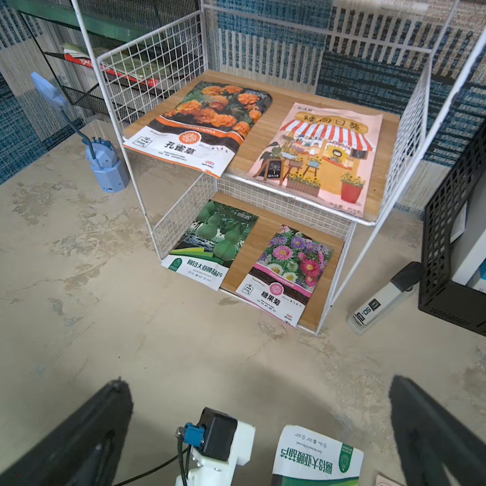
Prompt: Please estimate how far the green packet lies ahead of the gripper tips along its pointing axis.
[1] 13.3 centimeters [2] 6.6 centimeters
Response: [1]

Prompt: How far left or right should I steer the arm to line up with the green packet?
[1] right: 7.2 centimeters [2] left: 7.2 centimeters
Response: [1]

